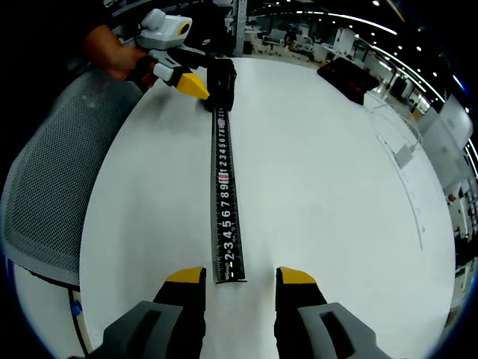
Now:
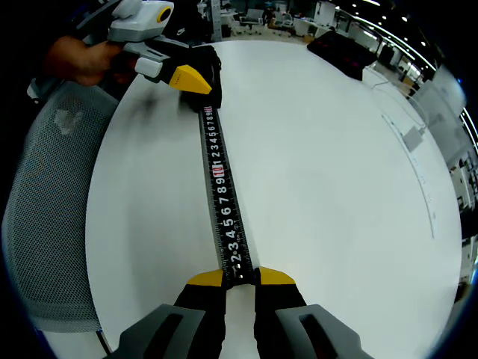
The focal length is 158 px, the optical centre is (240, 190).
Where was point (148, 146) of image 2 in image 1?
[164, 135]
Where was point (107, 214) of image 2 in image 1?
[115, 184]
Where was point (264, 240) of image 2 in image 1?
[252, 222]
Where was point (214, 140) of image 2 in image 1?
[222, 137]
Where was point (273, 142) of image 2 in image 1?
[271, 146]
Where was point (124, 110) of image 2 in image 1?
[145, 103]
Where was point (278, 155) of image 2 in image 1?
[274, 156]
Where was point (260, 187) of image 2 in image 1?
[254, 178]
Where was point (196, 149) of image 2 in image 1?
[205, 143]
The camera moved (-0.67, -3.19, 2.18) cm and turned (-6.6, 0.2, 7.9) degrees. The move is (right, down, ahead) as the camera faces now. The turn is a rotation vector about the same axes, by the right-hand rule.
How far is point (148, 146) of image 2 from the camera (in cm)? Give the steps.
Same point in image 1: (164, 135)
Lens distortion: too large to triangulate
Depth ≈ 17.1 cm
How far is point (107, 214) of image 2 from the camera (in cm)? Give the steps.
Same point in image 1: (115, 184)
Lens distortion: too large to triangulate
Depth ≈ 13.9 cm
